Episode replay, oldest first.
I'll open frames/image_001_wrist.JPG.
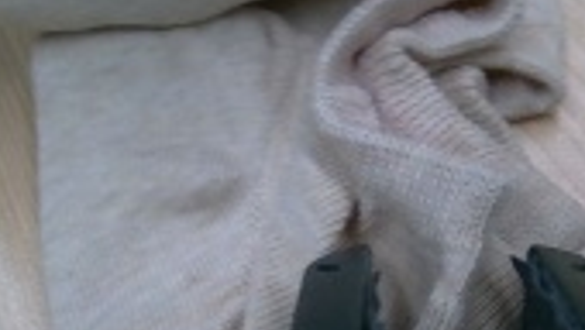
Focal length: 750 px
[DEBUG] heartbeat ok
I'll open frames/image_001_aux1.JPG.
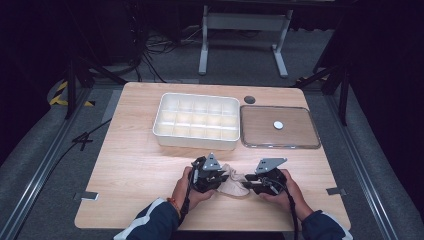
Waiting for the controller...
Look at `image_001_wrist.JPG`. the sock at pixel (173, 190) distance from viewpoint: 0.116 m
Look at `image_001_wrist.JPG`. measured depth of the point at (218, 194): 0.114 m
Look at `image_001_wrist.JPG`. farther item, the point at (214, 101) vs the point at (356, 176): The point at (214, 101)
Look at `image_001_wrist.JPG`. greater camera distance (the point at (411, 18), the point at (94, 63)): The point at (94, 63)
